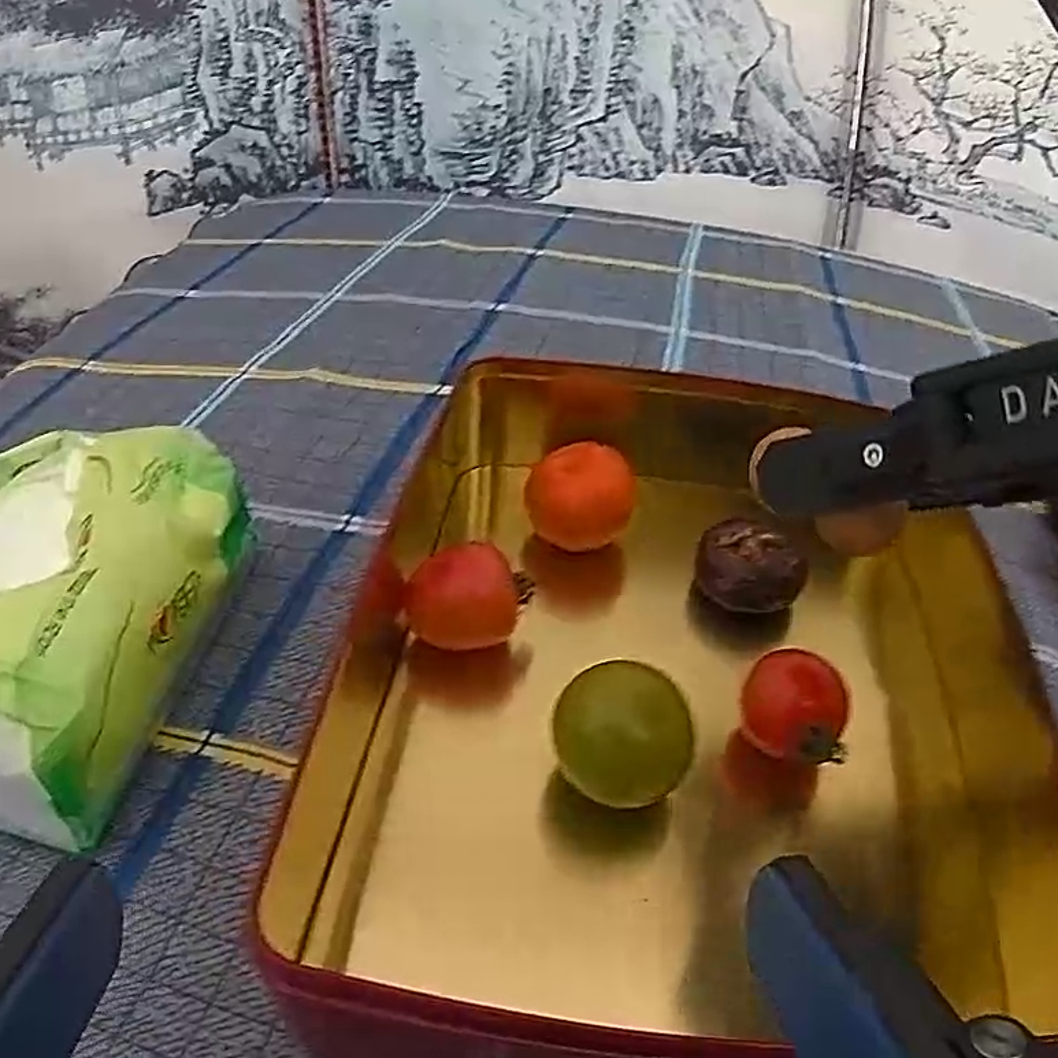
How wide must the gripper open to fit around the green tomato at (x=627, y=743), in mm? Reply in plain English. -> The real width of the green tomato at (x=627, y=743) is roughly 36 mm.
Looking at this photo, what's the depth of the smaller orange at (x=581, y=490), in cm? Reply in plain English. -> The distance from the camera to the smaller orange at (x=581, y=490) is 27.3 cm.
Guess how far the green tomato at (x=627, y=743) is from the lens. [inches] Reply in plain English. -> The estimated depth of the green tomato at (x=627, y=743) from the camera is 7.7 in.
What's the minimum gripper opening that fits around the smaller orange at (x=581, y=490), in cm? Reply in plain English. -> For the smaller orange at (x=581, y=490), the width is 3.8 cm.
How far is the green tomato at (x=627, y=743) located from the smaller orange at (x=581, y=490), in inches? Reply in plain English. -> The green tomato at (x=627, y=743) and the smaller orange at (x=581, y=490) are 4.2 in apart.
